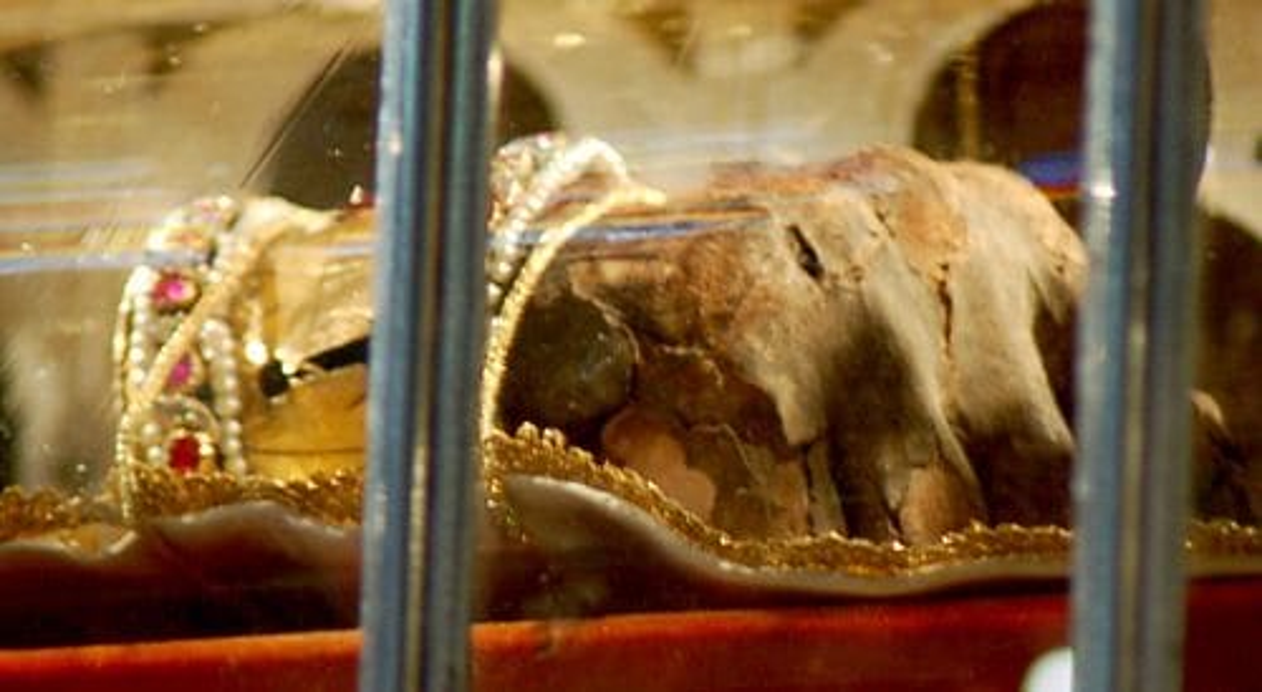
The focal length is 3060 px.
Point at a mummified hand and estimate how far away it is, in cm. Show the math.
Position in the image: (821, 347)
Opposite edges: (513, 352), (1068, 347)
Apparent span = √((1068 - 513)² + (352 - 347)²) = 555 px
Actual span ≈ 9.0 cm
Distance from the camera = focal length · actual span / apparent span = 3060 · 9.0 / 555 = 49.6 cm
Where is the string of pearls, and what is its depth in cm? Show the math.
Position in the image: (193, 334)
Opposite edges: (124, 488), (228, 198)
Apparent span = √((228 - 124)² + (488 - 198)²) = 308 px
Actual span ≈ 5.2 cm
Distance from the camera = focal length · actual span / apparent span = 3060 · 5.2 / 308 = 51.7 cm
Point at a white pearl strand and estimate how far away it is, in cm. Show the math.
Position in the image: (516, 215)
Opposite edges: (480, 433), (584, 137)
Apparent span = √((584 - 480)² + (433 - 137)²) = 314 px
Actual span ≈ 5.1 cm
Distance from the camera = focal length · actual span / apparent span = 3060 · 5.1 / 314 = 49.7 cm
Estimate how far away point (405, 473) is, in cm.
37.4
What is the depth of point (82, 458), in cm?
51.5
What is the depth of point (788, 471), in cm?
49.3
